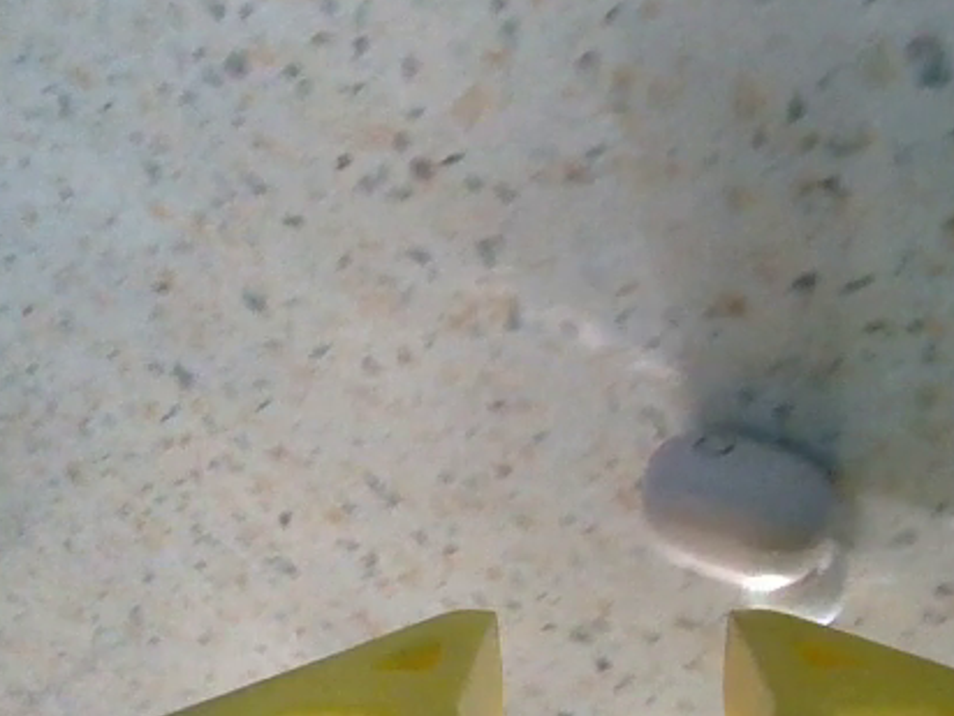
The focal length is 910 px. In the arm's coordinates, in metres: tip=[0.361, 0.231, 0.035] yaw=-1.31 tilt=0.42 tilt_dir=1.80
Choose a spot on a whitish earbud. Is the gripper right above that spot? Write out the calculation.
Whitish earbud: at (737, 508)
Spot straight below the gripper: (668, 555)
Error right in the image ≈ 0.007 m
Error up in the image ≈ 0.008 m
Image right, in the arm's axes = (cos(yaw), sin(yaw)) = (cos(-1.31), sin(-1.31)) = (0.258, -0.966)
Image up, in the arm's axes = (-sin(yaw), cos(yaw)) = (0.966, 0.258)
Move = error right × image right + error up × image up = 0.007 × (0.258, -0.966) + 0.008 × (0.966, 0.258) = (0.010, -0.005) m
Target = tip + move = (0.361, 0.231) + (0.010, -0.005) = (0.371, 0.226) m
Length of the move = √(0.010² + (-0.005)²) = 0.011 m
Lined up (within 0.02 m)? 0.011 < 0.02, so yes
